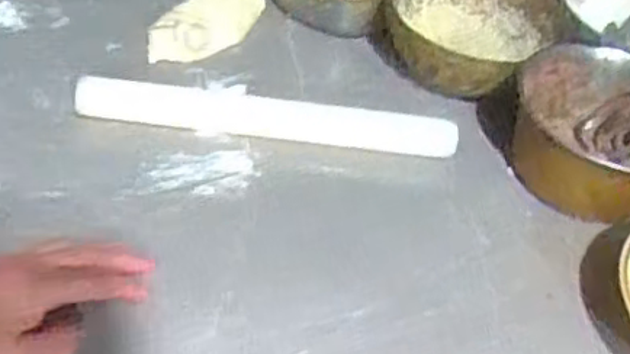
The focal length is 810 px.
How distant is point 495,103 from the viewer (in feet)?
2.149

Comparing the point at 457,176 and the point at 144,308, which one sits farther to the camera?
the point at 457,176

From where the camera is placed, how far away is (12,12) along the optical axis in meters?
0.690

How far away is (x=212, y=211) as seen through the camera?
1.871 ft

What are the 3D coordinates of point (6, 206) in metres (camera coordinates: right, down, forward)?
(-0.207, 0.020, 0.545)

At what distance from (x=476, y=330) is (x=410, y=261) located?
2.64 inches

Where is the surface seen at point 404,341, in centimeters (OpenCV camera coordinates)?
(5.5, 10.2, 50.6)

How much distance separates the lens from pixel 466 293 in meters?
0.542

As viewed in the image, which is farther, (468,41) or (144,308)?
(468,41)

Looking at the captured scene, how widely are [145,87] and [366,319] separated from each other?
250 mm

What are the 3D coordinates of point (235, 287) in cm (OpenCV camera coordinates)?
(-5.1, 7.2, 52.6)

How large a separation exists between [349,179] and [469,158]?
0.103m

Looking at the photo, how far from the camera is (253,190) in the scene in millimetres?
588

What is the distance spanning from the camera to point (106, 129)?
1.989ft

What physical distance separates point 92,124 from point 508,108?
325 mm

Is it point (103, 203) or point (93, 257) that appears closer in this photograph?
point (93, 257)

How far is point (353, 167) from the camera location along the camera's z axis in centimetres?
62.4

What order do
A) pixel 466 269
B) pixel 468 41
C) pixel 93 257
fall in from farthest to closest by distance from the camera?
pixel 468 41, pixel 466 269, pixel 93 257

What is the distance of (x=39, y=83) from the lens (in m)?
0.637

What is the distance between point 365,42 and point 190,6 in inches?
6.16

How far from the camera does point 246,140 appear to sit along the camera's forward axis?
620 millimetres

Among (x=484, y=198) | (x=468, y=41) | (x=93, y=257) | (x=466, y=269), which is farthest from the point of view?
(x=468, y=41)

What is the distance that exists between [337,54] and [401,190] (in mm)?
166
